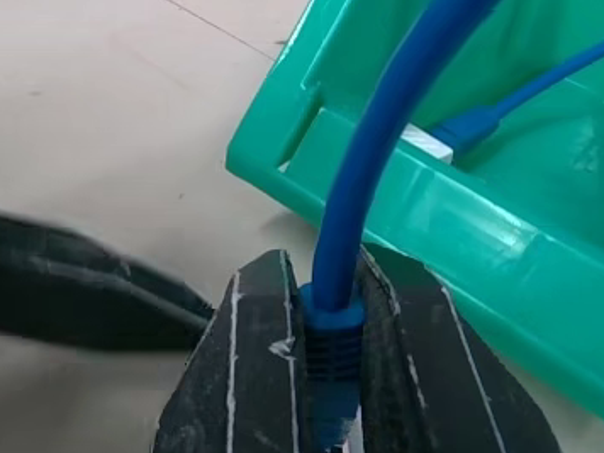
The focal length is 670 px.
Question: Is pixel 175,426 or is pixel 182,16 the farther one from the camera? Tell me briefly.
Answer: That's pixel 182,16.

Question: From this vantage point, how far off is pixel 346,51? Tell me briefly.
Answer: I'd estimate 6.6 inches.

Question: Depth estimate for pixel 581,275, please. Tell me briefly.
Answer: Close to 5.5 inches.

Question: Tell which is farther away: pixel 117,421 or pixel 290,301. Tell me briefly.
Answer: Pixel 117,421 sits farther back.

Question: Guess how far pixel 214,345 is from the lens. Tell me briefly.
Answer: Roughly 2.9 inches from the viewpoint.

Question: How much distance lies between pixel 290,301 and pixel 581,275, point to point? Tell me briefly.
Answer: 3.2 inches or so.

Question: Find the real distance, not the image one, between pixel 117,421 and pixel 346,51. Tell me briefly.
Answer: It comes to 4.0 inches.

